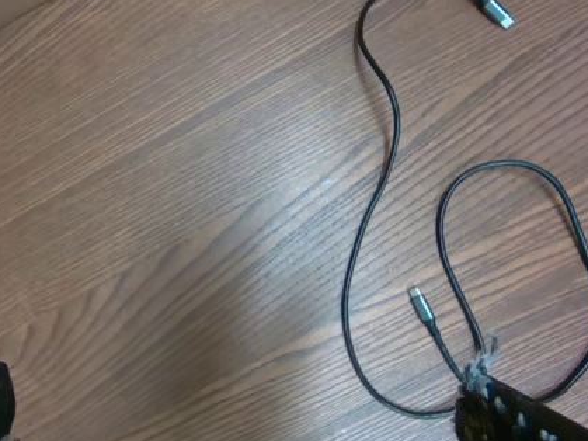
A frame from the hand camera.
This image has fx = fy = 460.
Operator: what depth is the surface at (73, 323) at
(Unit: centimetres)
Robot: ~37.4 centimetres
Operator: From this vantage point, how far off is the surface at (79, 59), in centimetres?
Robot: ~39.5 centimetres
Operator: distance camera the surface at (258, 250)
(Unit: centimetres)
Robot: ~39.0 centimetres
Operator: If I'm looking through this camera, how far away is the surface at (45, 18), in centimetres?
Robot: ~39.6 centimetres
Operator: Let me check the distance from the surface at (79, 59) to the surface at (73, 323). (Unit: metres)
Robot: ~0.236 metres
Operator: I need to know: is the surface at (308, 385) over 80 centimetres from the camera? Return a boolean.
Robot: false
